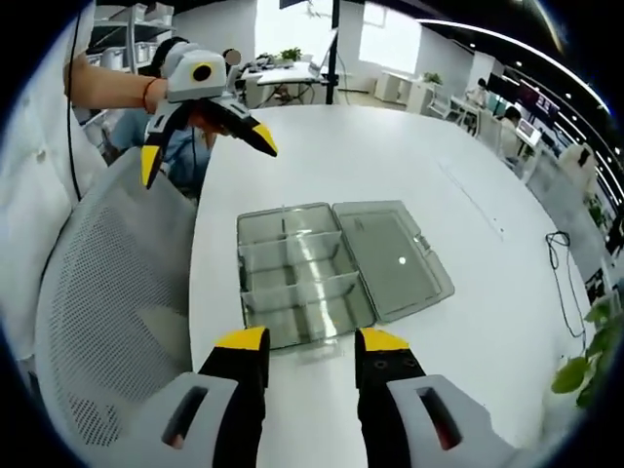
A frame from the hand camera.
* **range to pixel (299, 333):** 198 millimetres
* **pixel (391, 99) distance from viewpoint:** 3667 millimetres
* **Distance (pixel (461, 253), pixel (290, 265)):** 275 millimetres
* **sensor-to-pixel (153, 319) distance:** 168 millimetres
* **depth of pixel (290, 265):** 250 millimetres
